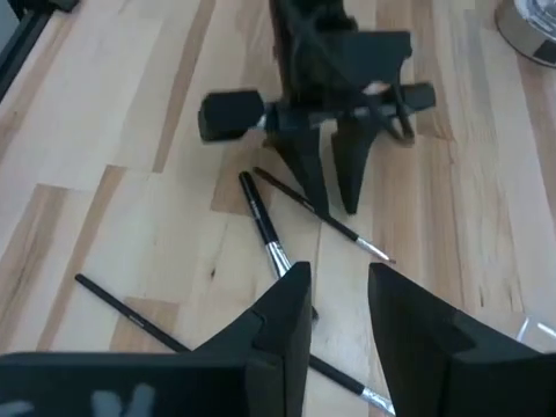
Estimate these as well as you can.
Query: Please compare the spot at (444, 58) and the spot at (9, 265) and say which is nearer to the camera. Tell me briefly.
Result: Pretty sure it's the spot at (9, 265).
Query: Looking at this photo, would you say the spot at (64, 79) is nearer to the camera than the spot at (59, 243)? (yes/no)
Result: no
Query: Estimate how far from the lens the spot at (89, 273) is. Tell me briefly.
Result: Estimated at 26.2 cm.
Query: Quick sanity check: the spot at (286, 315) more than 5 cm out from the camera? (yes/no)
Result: yes
